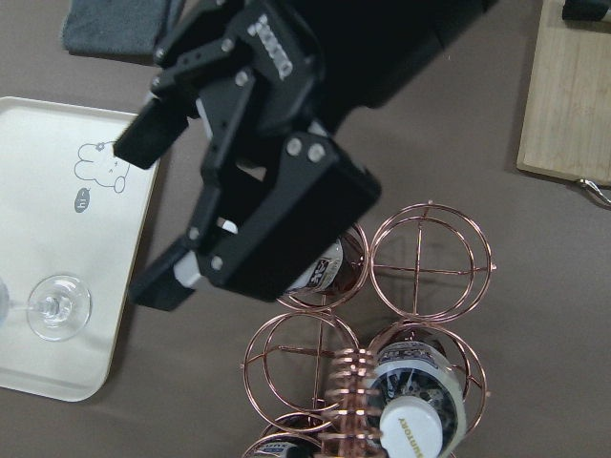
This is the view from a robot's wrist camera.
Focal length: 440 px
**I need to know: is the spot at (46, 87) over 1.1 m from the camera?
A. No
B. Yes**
A

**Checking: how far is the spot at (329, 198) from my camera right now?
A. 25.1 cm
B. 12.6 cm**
B

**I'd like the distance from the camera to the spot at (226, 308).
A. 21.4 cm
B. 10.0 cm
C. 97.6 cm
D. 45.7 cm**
D

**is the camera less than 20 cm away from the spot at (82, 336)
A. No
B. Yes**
A

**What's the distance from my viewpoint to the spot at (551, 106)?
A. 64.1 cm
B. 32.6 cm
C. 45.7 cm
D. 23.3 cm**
C

